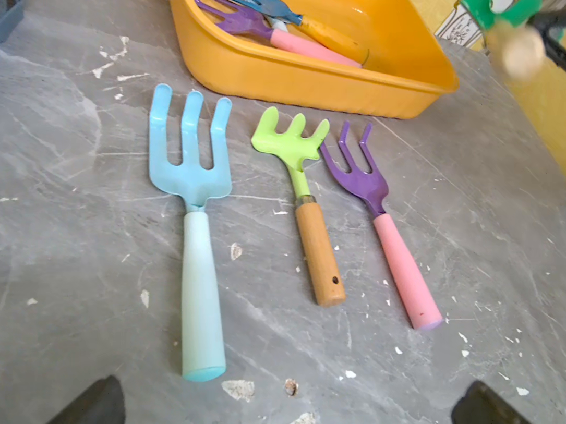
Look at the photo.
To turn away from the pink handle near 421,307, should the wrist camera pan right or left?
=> Left
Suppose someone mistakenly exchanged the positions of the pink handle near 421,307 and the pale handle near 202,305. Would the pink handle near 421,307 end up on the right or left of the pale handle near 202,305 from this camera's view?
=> Left
